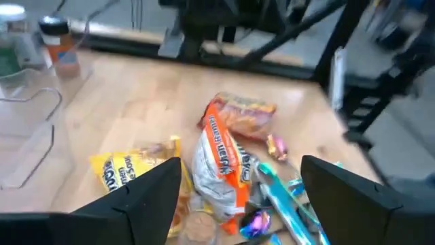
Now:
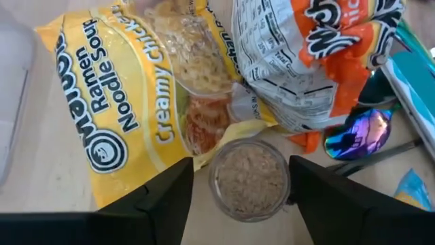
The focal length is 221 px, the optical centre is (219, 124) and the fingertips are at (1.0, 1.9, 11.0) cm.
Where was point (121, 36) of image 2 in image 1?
[142, 164]
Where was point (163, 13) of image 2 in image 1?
[159, 157]
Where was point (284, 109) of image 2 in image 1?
[214, 201]
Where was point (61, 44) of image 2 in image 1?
[110, 165]
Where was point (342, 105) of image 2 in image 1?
[239, 200]
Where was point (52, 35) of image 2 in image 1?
[101, 161]
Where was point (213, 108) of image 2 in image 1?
[180, 202]
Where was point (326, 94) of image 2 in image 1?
[231, 194]
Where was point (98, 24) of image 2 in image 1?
[132, 158]
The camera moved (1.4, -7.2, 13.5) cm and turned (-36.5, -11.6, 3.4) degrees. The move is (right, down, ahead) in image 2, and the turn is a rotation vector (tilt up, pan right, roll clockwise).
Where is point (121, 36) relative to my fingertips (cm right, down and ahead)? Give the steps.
Same point in image 1: (142, 164)
Lens distortion: small
With the camera's turn undone = (142, 164) rotated by (36.5, 11.6, -3.4) degrees = (184, 20)
Parallax in x = 184 - 121 = 63 px
Pixels from centre = 184 - 219 = -35 px
Depth = (focal length * move right - pixels from centre * move ahead) / parallax = (221 * 1.4 - (-35) * 13.5) / 63 = (309.4 - (-472.5)) / 63 = 781.9 / 63 = 12.4 cm
Right of the camera = (x - centre x) * depth / focal length = (121 - 219) * 12.4 / 221 = -5.5 cm
Down from the camera = (y - centre y) * depth / focal length = (36 - 124) * 12.4 / 221 = -4.9 cm
From the fingertips = (right, down, depth) - fingertips = (-5.5, -4.9, 12.4) - (1.0, 1.9, 11.0) = (-6.5, -6.8, 1.4) cm
Would the fingertips close on that exact spot? no
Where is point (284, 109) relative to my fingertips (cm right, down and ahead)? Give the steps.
Same point in image 1: (214, 201)
Lens distortion: small
With the camera's turn undone = (214, 201) rotated by (36.5, 11.6, -3.4) degrees = (261, 54)
Parallax in y = 54 - 109 = -55 px
Pixels from centre = 54 - 124 = -70 px
Depth = (focal length * move down - pixels from centre * move ahead) / parallax = (221 * (-7.2) - (-70) * 13.5) / (-55) = (-1591.2 - (-945)) / (-55) = -646.2 / (-55) = 11.7 cm
Right of the camera = (x - centre x) * depth / focal length = (284 - 219) * 11.7 / 221 = 3.4 cm
Down from the camera = (y - centre y) * depth / focal length = (109 - 124) * 11.7 / 221 = -0.8 cm
From the fingertips = (right, down, depth) - fingertips = (3.4, -0.8, 11.7) - (1.0, 1.9, 11.0) = (2.4, -2.7, 0.7) cm
Would the fingertips close on that exact spot? no
